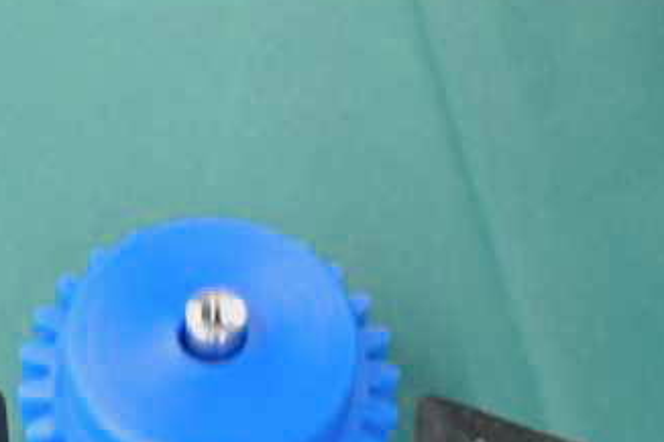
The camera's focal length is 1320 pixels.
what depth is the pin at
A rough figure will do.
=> 26 cm
